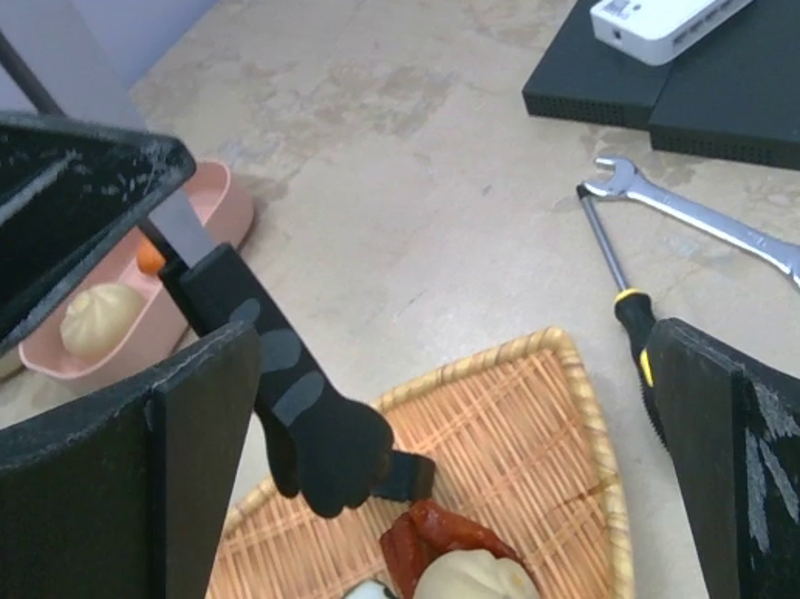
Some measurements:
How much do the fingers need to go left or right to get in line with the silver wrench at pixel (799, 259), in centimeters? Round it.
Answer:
18 cm right, more or less.
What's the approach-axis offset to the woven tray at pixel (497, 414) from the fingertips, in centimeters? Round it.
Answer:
Approx. 9 cm.
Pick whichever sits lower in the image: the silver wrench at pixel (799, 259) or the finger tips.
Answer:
In the image, the finger tips appear lower than the silver wrench at pixel (799, 259).
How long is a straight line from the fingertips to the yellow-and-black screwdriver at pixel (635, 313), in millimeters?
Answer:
About 229 mm straight-line.
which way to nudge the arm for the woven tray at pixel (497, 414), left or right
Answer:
right
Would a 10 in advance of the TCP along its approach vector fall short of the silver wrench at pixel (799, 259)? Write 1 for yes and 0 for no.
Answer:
0
